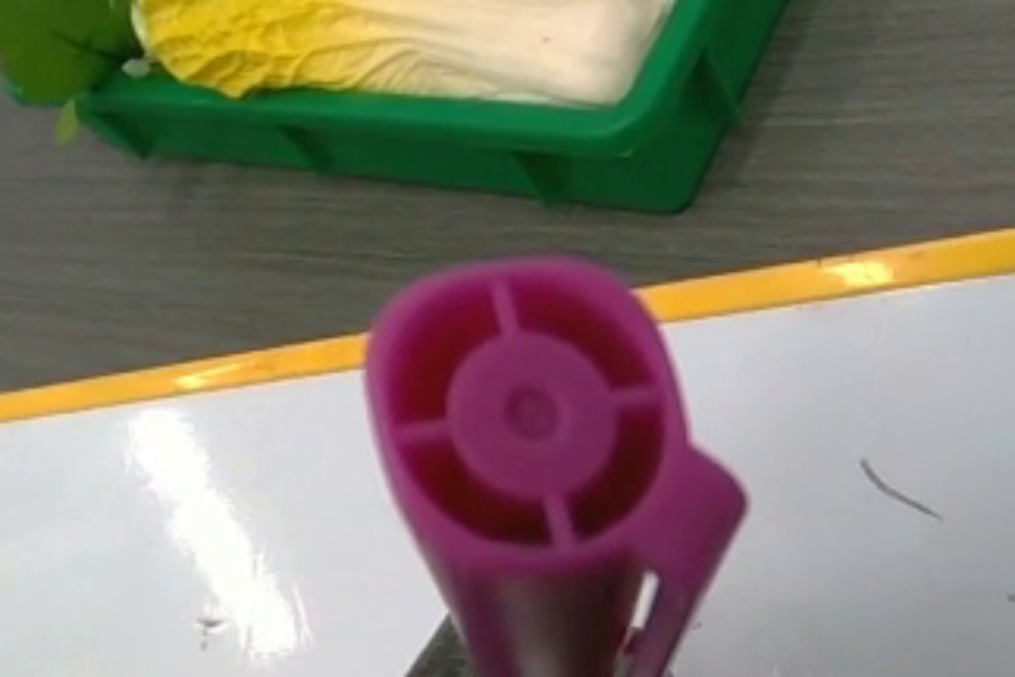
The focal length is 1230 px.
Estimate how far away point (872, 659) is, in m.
0.174
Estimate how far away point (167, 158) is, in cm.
59.2
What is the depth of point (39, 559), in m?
0.249
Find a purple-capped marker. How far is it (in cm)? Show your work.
Location: (549, 477)
Opposite edges: (417, 544), (685, 415)
Size in pixels = sqrt((685 - 417)**2 + (544 - 415)**2) = 297 px
True size ~ 1.2 cm
Distance from the camera = focal length * true size / size in pixels = 1230 * 1.2 / 297 = 5.0 cm
